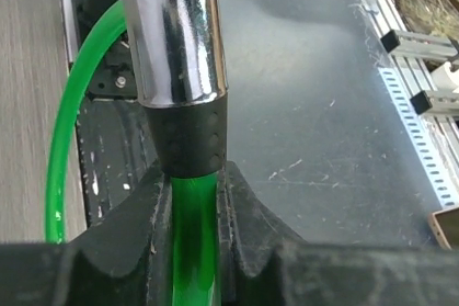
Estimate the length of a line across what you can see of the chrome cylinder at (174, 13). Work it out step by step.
Actual size: about 2.0 cm
Endpoints: (126, 19), (217, 8)
Size in pixels = sqrt((217 - 126)^2 + (19 - 8)^2) = 92 px
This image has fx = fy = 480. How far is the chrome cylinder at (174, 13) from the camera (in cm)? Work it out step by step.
Depth = focal length * actual size / size in pixels = 480 * 2.0 / 92 = 10.4 cm
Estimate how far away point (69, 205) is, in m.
0.403
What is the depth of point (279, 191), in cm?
50.9
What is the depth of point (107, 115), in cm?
46.4
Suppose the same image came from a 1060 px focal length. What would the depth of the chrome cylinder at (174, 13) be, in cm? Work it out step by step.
Depth = focal length * actual size / size in pixels = 1060 * 2.0 / 92 = 23.0 cm
